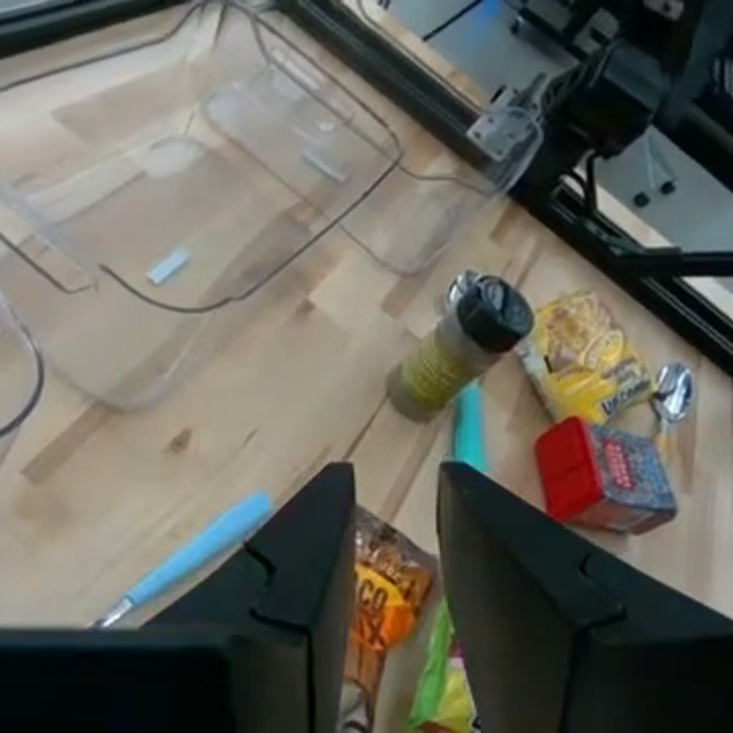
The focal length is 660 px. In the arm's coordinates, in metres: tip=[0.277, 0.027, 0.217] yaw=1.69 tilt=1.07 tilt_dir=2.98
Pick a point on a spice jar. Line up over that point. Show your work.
Spice jar: pixel (485, 324)
Going straight down, the gripper lands at: (118, 718)
Error right in the picture ≈ 0.151 m
Error up in the picture ≈ 0.202 m
Picture right, in the arm's axes = (cos(yaw), sin(yaw)) = (cos(1.69), sin(1.69)) = (-0.119, 0.993)
Picture up, in the arm's axes = (-sin(yaw), cos(yaw)) = (-0.993, -0.119)
Move = error right × picture right + error up × picture up = 0.151 × (-0.119, 0.993) + 0.202 × (-0.993, -0.119) = (-0.219, 0.126) m
Goal = tip + move = (0.277, 0.027) + (-0.219, 0.126) = (0.058, 0.153) m
Length of the move = √((-0.219)² + 0.126²) = 0.253 m
Lined up to begin with (within 0.02 m)? 0.253 ≥ 0.02, so no
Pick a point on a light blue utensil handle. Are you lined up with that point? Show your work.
Light blue utensil handle: pixel (192, 558)
Going straight down, the gripper lands at: (118, 718)
Error right in the picture ≈ 0.022 m
Error up in the picture ≈ 0.072 m
Picture right, in the arm's axes = (cos(yaw), sin(yaw)) = (cos(1.69), sin(1.69)) = (-0.119, 0.993)
Picture up, in the arm's axes = (-sin(yaw), cos(yaw)) = (-0.993, -0.119)
Move = error right × picture right + error up × picture up = 0.022 × (-0.119, 0.993) + 0.072 × (-0.993, -0.119) = (-0.074, 0.013) m
Goal = tip + move = (0.277, 0.027) + (-0.074, 0.013) = (0.203, 0.040) m
Length of the move = √((-0.074)² + 0.013²) = 0.075 m
Lined up (within 0.02 m)? 0.075 ≥ 0.02, so no
